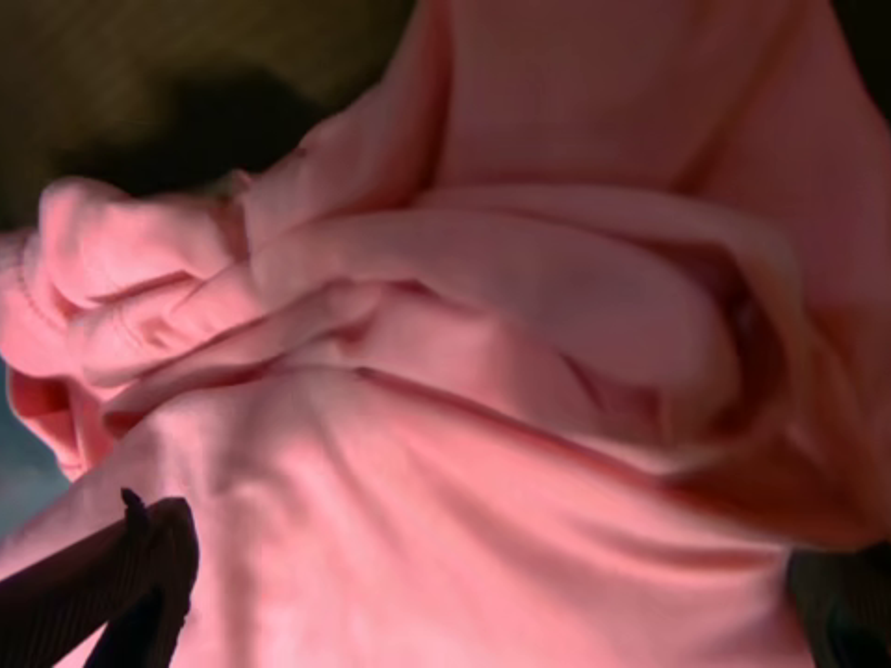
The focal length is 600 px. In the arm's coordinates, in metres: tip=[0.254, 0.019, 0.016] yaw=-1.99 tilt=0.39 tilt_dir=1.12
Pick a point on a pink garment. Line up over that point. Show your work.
Pink garment: at (518, 373)
Where the gripper would land: (512, 517)
Offset right in the picture ≈ 0.000 m
Offset up in the picture ≈ 0.026 m
Picture right, in the arm's axes = (cos(yaw), sin(yaw)) = (cos(-1.99), sin(-1.99)) = (-0.407, -0.913)
Picture up, in the arm's axes = (-sin(yaw), cos(yaw)) = (0.913, -0.407)
Move = offset right × picture right + offset up × picture up = 0.000 × (-0.407, -0.913) + 0.026 × (0.913, -0.407) = (0.024, -0.011) m
New position = tip + move = (0.254, 0.019) + (0.024, -0.011) = (0.278, 0.008) m
Distance to move = √(0.024² + (-0.011)²) = 0.026 m
Lined up to begin with (within 0.02 m)? 0.026 ≥ 0.02, so no
